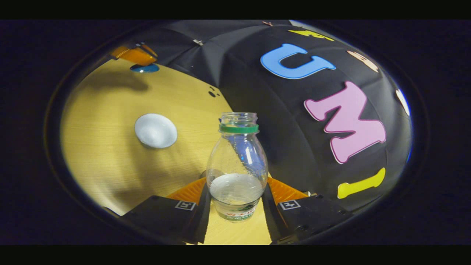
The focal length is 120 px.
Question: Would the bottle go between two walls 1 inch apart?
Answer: No.

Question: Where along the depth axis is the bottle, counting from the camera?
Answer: 3.8 inches.

